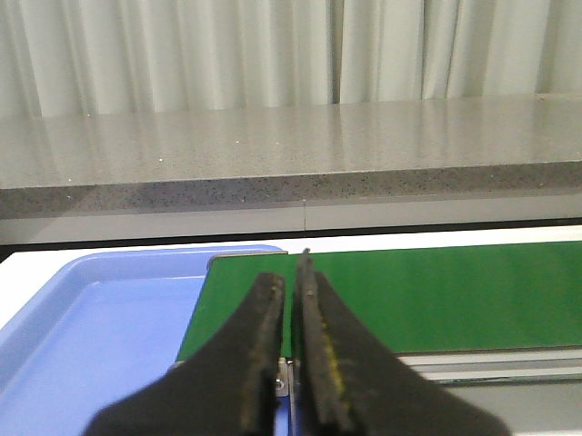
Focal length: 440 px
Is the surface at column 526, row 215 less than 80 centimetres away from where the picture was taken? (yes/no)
Yes.
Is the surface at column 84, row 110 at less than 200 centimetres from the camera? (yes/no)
Yes.
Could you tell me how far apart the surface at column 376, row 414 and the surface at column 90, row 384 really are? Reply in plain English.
The Euclidean distance from the surface at column 376, row 414 to the surface at column 90, row 384 measures 39 centimetres.
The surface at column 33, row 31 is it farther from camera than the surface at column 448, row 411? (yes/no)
Yes.
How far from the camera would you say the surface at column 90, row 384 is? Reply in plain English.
The z-distance from the camera to the surface at column 90, row 384 is 38 centimetres.
